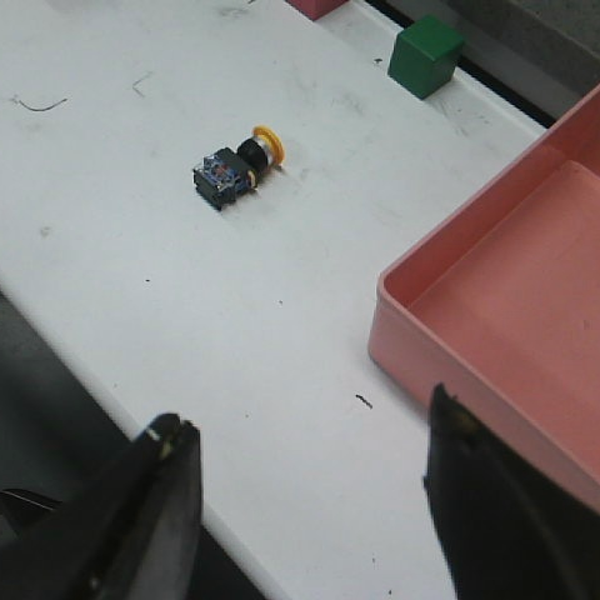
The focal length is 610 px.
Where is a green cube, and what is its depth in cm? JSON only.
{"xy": [429, 46], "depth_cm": 57.9}
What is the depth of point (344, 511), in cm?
41.4
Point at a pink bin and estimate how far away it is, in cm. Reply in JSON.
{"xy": [550, 300], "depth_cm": 50.6}
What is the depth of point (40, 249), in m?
0.491
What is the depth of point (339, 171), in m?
0.562
